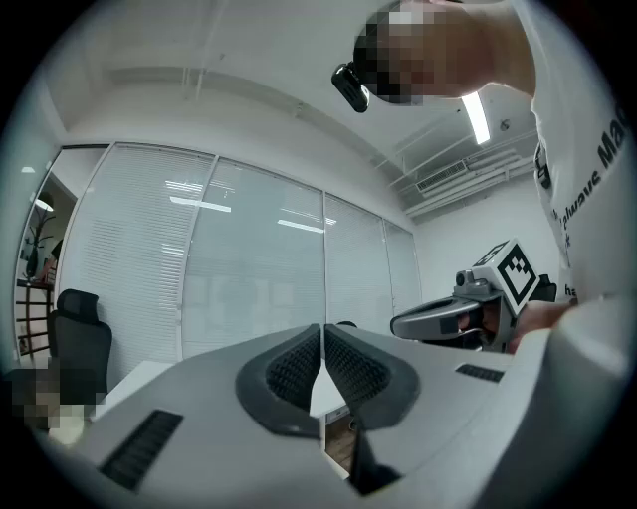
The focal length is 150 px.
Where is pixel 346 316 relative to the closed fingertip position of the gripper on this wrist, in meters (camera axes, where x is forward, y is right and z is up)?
(1.254, 0.256, -0.559)

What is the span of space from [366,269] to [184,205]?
180.2cm

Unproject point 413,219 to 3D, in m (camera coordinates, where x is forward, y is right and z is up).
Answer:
(2.929, 2.060, 0.744)

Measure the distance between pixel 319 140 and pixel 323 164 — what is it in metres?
0.47

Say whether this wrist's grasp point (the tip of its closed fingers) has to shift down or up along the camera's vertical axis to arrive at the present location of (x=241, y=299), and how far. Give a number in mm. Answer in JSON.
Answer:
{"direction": "down", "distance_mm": 264}

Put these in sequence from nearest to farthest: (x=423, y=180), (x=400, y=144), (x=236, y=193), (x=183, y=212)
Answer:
(x=183, y=212), (x=236, y=193), (x=400, y=144), (x=423, y=180)

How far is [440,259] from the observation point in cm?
238.2

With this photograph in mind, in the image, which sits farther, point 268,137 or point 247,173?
point 268,137

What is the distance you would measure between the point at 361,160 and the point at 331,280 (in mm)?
2145

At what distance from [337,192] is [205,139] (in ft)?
4.87

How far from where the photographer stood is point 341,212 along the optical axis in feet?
5.48

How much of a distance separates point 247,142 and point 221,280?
1.31 meters

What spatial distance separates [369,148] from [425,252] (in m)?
2.21

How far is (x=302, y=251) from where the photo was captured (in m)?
1.27

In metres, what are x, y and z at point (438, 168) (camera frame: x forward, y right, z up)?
(2.206, 2.288, 1.632)

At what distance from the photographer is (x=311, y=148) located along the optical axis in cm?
165.9

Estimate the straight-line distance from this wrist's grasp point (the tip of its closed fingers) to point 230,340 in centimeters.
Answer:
105.7

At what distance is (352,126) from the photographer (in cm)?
172.9

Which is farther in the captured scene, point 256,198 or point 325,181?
point 325,181

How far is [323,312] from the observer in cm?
125.1

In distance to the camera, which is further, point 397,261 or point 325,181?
point 397,261

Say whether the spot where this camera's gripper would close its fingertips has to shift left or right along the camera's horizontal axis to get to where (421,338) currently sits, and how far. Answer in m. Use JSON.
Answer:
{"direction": "right", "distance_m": 0.108}

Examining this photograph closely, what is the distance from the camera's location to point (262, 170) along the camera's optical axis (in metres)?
1.23

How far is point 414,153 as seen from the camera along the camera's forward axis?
205.1cm

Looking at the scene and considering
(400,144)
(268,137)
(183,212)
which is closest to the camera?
(183,212)

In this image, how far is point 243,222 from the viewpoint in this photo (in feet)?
3.45

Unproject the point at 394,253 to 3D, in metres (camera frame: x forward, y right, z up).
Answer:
(2.125, 1.136, 0.001)
